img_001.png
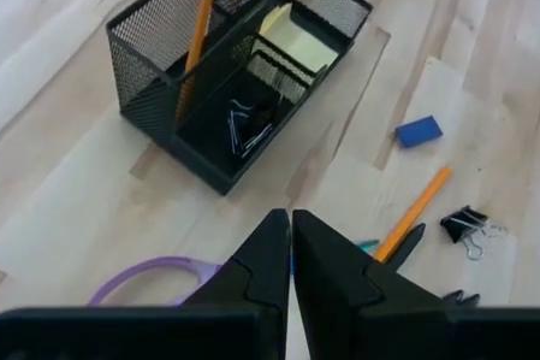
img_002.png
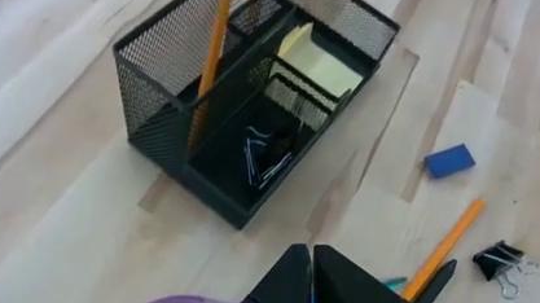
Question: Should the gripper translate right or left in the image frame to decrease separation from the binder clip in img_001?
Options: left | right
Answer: right

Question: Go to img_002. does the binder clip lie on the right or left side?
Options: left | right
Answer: right

